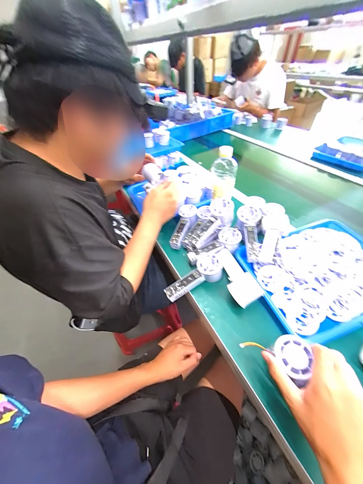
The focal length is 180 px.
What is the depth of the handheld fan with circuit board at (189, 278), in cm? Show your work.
Opposite edges: (164, 292), (220, 262)
Real size ≈ 15.5 cm
Size in the image = √((220 − 164)² + (292 − 262)²) = 64 px
Depth = focal length × real size ÷ size in the image = 180 × 15.5 ÷ 64 = 43.6 cm
